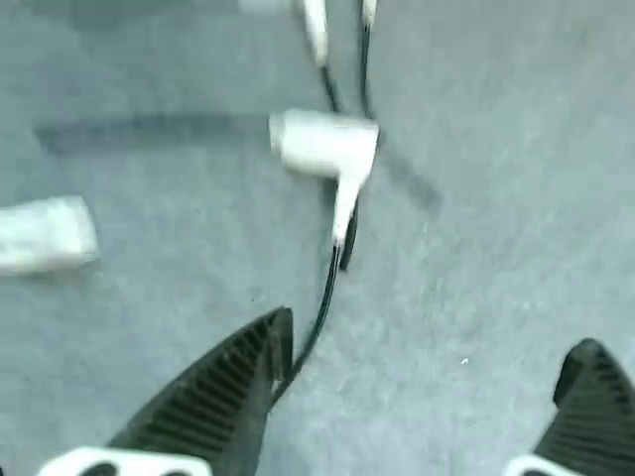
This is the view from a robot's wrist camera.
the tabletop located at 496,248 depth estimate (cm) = 25.8
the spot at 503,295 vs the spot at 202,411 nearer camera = spot at 202,411
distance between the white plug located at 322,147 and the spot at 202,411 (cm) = 16.2
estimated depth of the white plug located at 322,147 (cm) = 22.7
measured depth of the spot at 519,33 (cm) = 25.3
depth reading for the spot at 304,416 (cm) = 26.6
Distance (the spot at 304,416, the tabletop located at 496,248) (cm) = 14.9
